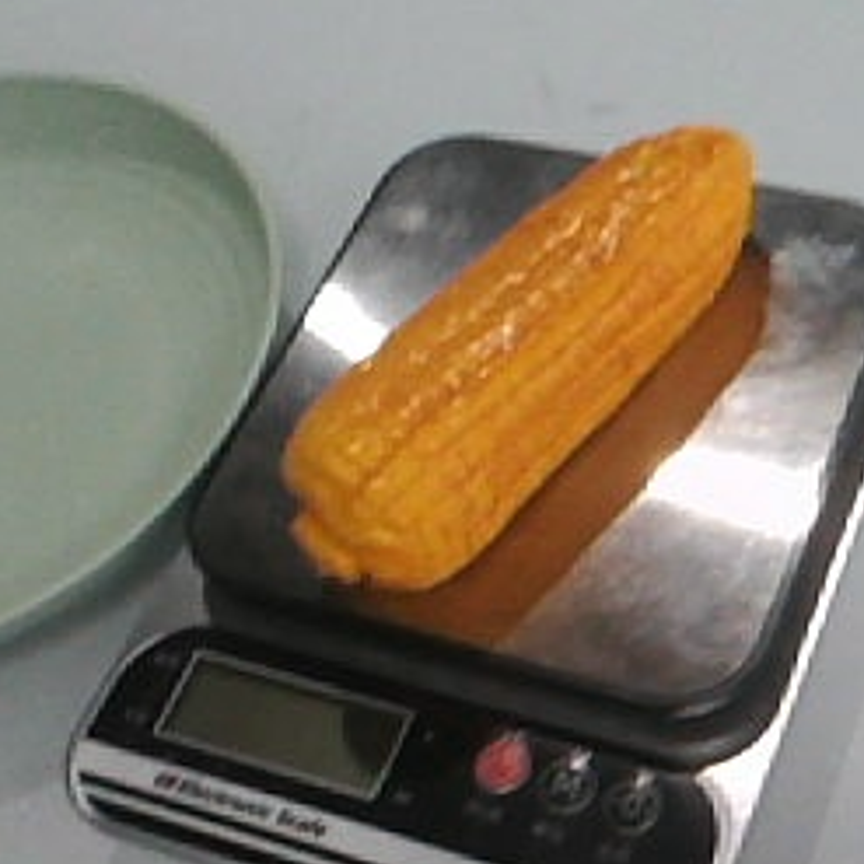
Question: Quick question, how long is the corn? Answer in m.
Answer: 0.130 meters

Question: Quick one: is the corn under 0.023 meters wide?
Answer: no

